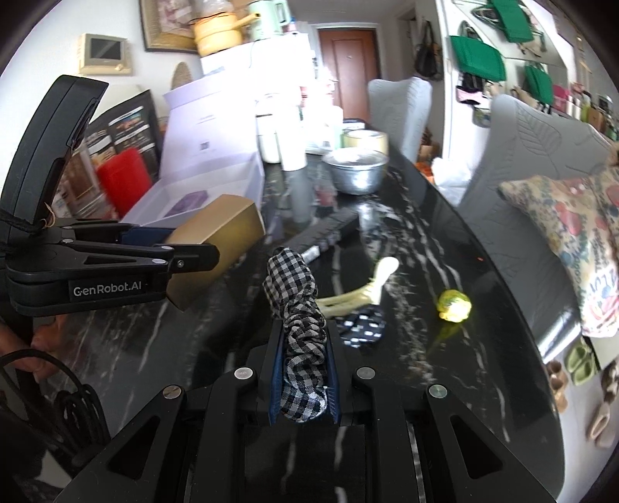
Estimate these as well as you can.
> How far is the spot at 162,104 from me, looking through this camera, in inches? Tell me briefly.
Maybe 25.5 in.
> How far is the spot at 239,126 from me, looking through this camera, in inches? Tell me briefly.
Maybe 16.8 in.
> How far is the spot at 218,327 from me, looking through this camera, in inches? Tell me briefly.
Maybe 7.9 in.
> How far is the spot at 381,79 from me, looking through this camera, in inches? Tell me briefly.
Maybe 106.3 in.
